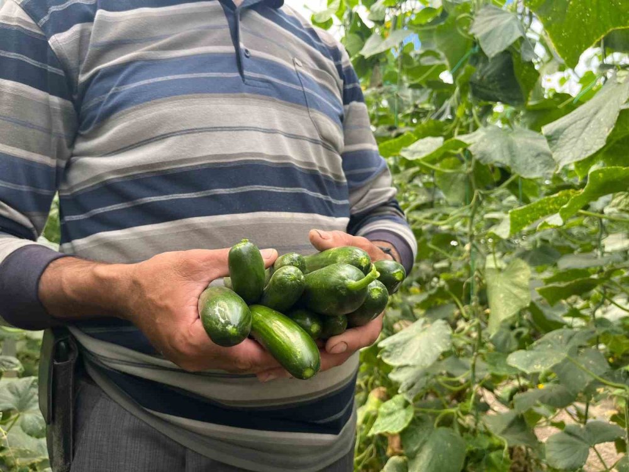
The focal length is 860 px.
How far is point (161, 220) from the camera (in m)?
1.079
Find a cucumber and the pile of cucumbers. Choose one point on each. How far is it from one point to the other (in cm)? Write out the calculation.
Cucumber: pixel (336, 289), depth ≈ 94.1 cm
Pile of cucumbers: pixel (297, 301), depth ≈ 101.5 cm
Gap across the image ≈ 4.9 cm
Depth gap = 101.5 − 94.1 = 7.4 cm
Distance = √(gap across the image² + depth gap²) = √(4.9² + 7.4²) = 8.9 cm
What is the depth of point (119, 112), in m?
1.080
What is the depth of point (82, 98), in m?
1.092
